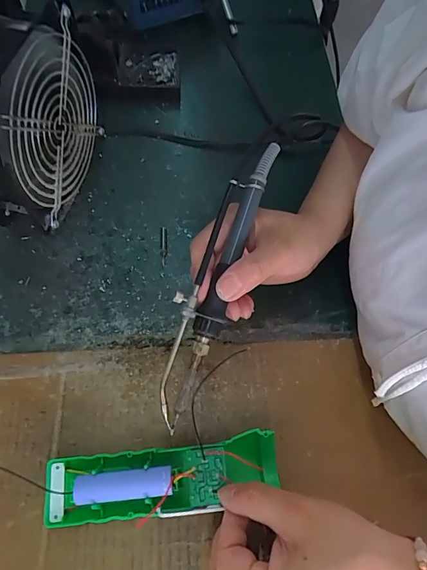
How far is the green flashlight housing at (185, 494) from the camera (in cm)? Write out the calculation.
Edges: (44, 499), (277, 463)
Real span across the line of sight ≈ 16.3 cm
Span in the image = √((277 − 44)² + (499 − 463)²) = 236 px
Focal length ≈ 390 px
Depth = focal length × real span / span in the image = 390 × 16.3 / 236 = 26.9 cm
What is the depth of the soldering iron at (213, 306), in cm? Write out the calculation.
Edges: (270, 144), (167, 429)
Real span across the line of sight ≈ 20.8 cm
Span in the image = √((270 − 167)² + (429 − 144)²) = 303 px
Depth = focal length × real span / span in the image = 390 × 20.8 / 303 = 26.8 cm
